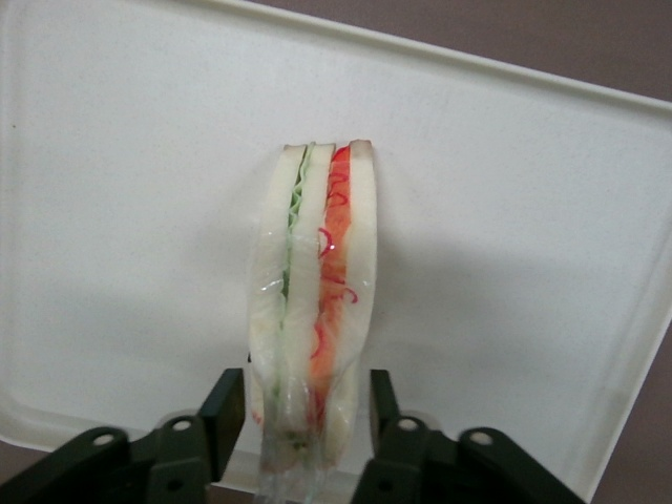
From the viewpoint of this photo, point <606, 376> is 23.7 cm away.
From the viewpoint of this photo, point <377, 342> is 23.5 cm away.
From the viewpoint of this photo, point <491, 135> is 20.8 cm away.
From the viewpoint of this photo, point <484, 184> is 21.3 cm away.
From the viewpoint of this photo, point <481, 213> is 21.7 cm away.
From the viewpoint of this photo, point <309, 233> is 15.8 cm away.
